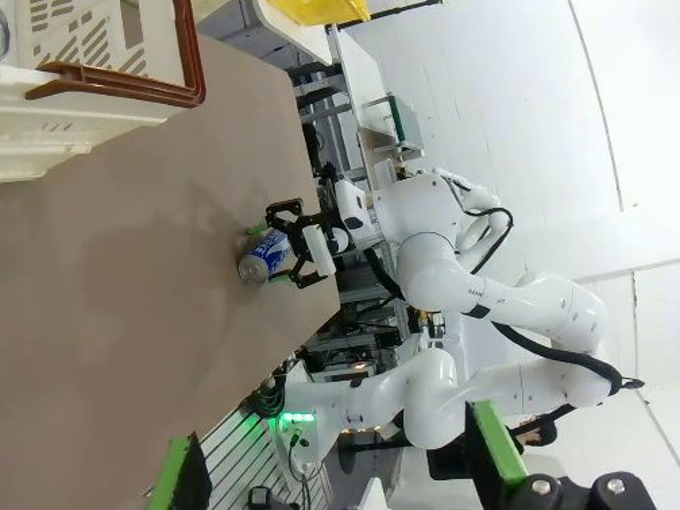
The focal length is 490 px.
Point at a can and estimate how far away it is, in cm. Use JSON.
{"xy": [263, 261], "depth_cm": 76.5}
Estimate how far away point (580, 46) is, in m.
3.74
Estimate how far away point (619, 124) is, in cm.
380.8
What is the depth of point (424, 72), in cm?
423.3
